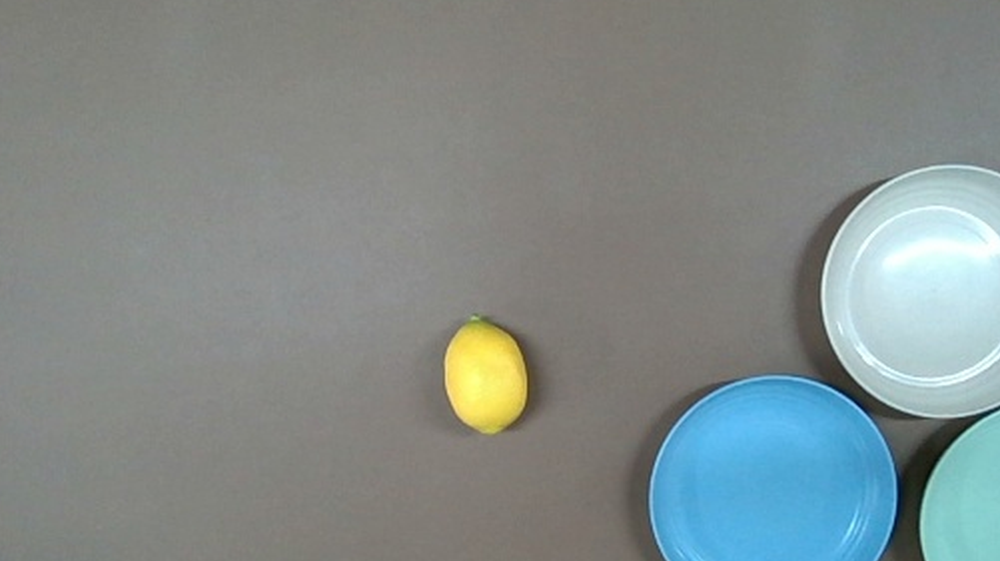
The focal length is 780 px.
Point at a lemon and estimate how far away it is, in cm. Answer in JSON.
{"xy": [486, 378], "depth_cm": 58.2}
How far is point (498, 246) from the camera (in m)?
0.64
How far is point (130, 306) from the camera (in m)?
0.65
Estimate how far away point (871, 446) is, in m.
0.62
